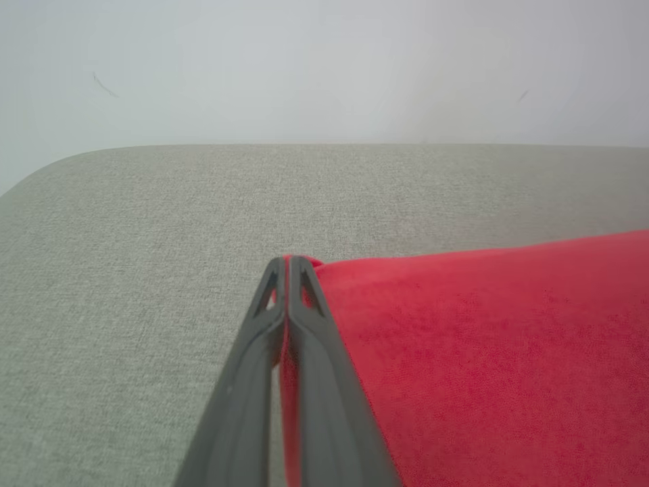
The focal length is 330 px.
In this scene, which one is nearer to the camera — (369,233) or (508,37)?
(369,233)

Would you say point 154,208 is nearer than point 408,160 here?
Yes

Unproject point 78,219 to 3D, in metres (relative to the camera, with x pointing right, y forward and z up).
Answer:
(-0.190, 0.231, 0.019)

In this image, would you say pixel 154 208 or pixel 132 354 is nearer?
pixel 132 354

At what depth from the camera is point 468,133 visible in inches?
20.46

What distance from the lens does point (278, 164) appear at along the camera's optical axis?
0.30m

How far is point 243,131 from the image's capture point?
1.634 feet

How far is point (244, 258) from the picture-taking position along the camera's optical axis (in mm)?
202

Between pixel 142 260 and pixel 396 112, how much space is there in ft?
1.38

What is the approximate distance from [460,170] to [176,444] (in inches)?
11.68

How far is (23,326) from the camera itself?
0.517 feet

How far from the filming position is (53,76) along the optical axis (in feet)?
1.38

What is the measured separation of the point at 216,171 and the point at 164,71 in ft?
0.84

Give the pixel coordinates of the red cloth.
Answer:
(526, 351)

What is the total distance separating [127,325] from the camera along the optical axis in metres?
0.16

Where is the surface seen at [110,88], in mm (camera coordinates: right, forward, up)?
(-306, 440, 226)

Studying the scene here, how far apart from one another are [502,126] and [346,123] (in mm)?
229

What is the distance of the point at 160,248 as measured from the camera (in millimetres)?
206
